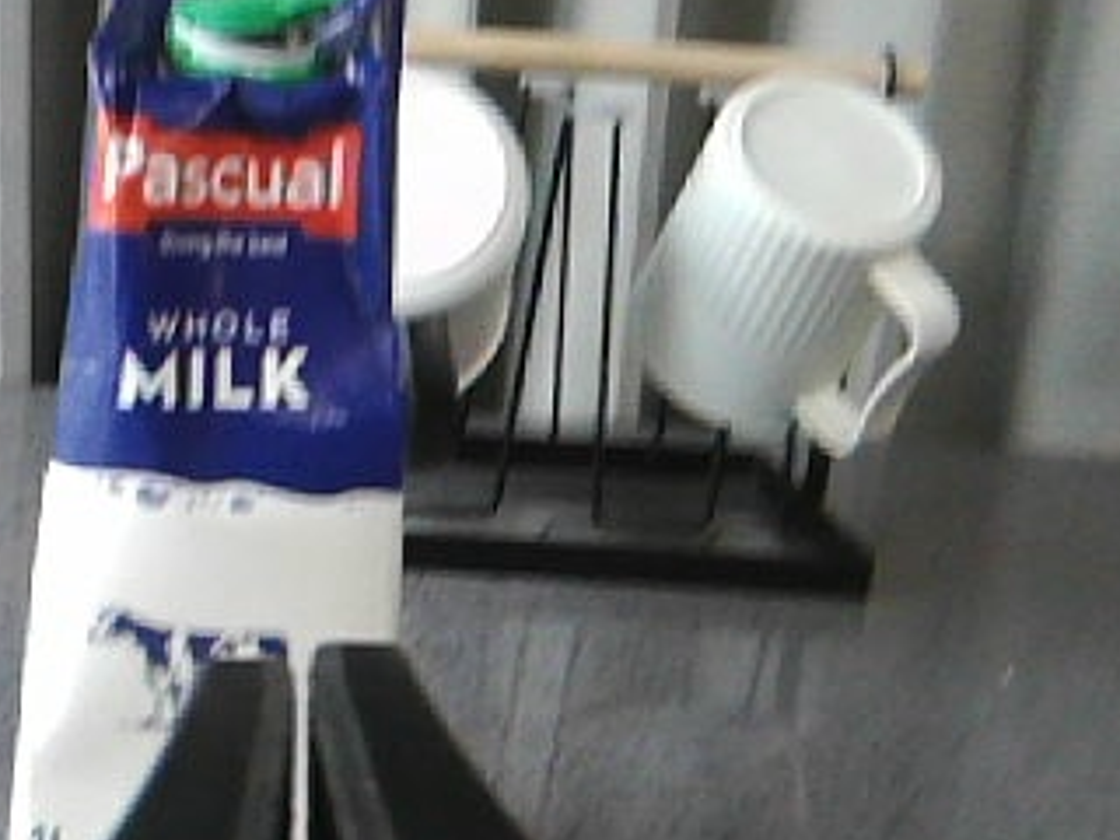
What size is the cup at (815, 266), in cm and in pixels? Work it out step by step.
Physical size ≈ 12.3 cm
Edges: (733, 431), (894, 109)
Apparent size = sqrt((894 - 733)^2 + (431 - 109)^2) = 360 px
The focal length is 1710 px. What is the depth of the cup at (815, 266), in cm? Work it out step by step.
Distance from the camera = focal length * physical size / apparent size = 1710 * 12.3 / 360 = 58.4 cm
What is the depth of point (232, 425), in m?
0.31
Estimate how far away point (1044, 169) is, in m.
0.80
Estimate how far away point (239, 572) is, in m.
0.32
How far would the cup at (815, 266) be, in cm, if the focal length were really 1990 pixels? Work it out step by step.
Distance from the camera = focal length * physical size / apparent size = 1990 * 12.3 / 360 = 68.0 cm
